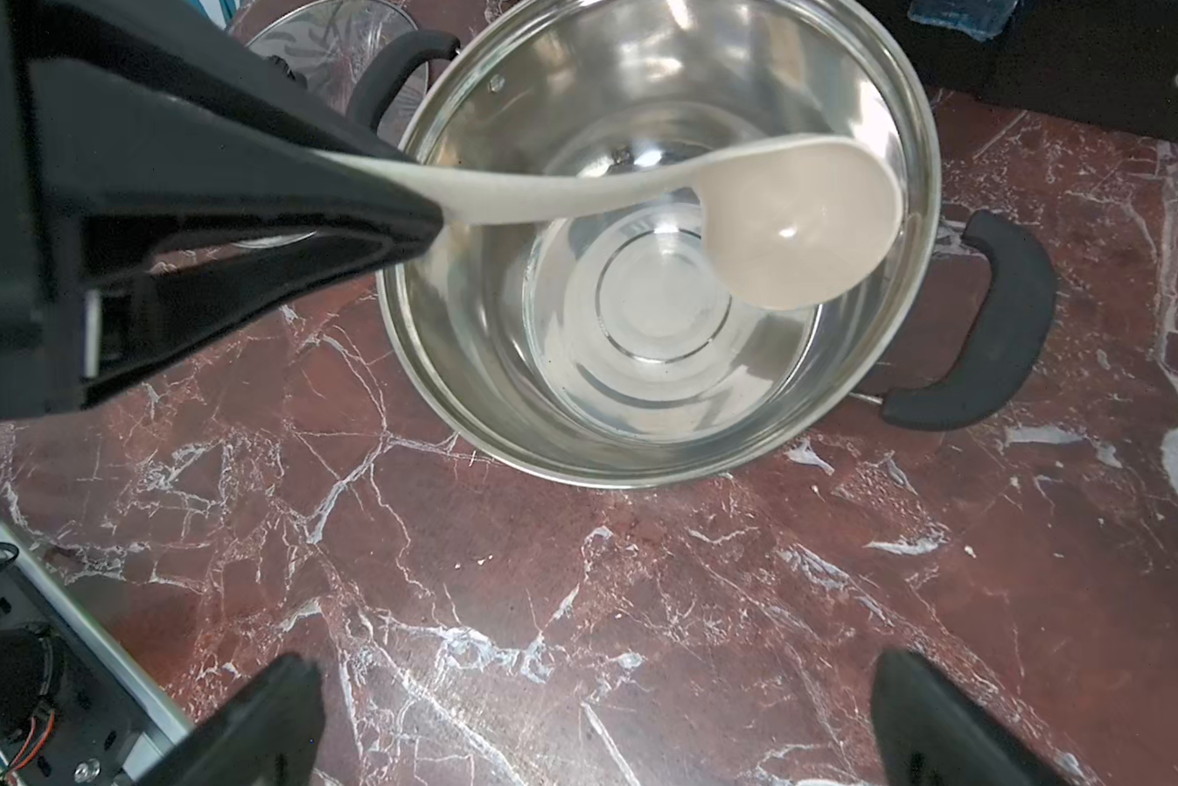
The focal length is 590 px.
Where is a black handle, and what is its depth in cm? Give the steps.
Position in the image: (985, 377)
Endpoints: (936, 429), (1029, 233)
Span in the image = √((1029 - 936)² + (429 - 233)²) = 217 px
True span ≈ 7.6 cm
Distance from the camera = focal length × true span / span in the image = 590 × 7.6 / 217 = 20.7 cm
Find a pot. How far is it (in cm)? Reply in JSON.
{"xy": [577, 344], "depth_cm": 38.2}
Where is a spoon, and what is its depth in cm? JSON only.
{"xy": [798, 198], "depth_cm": 26.4}
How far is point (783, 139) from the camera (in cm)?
24.7
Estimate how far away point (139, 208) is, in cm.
8.3
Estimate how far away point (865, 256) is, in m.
0.262
